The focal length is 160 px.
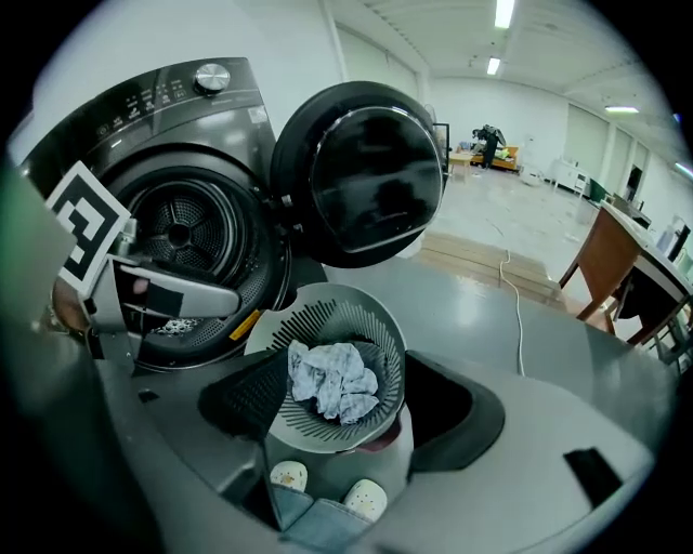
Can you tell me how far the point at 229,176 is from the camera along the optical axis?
250mm

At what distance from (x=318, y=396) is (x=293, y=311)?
0.236 m

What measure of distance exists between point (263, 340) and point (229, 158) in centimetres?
40.8

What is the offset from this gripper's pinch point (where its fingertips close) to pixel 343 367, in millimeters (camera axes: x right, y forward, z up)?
(1, 270, -184)

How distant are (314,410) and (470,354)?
0.526m

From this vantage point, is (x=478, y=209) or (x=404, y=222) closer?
(x=404, y=222)

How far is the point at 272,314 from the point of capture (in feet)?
1.292

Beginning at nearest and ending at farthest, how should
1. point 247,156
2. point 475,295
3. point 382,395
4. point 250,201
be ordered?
point 247,156
point 250,201
point 382,395
point 475,295

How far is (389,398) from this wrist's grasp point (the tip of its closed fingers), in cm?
32.9

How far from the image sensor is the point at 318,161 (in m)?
0.263

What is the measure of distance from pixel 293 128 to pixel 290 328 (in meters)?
0.483

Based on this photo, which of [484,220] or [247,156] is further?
[484,220]

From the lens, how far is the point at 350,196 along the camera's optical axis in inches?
12.55

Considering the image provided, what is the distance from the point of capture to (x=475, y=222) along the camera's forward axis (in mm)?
1516

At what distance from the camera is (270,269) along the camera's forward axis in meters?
0.408

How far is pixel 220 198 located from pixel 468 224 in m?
2.113

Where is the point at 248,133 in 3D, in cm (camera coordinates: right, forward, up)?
(-19.3, 23.5, 27.6)

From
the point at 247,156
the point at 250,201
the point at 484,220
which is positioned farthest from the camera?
the point at 484,220

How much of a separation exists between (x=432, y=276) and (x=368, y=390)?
60.1 cm

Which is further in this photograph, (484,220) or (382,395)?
(484,220)

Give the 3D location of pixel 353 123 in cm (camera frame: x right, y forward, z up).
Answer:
(1.4, 24.0, 27.8)

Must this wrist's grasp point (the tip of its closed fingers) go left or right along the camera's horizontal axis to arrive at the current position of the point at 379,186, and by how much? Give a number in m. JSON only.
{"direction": "right", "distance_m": 0.080}

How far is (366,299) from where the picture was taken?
14.52 inches

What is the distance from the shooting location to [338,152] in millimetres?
264

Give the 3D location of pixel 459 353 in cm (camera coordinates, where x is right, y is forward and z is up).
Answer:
(38.6, 45.7, -27.3)

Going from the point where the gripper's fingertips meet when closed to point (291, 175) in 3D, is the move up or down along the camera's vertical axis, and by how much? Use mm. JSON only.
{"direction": "up", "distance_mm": 241}

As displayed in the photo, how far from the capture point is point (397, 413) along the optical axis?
0.706 feet
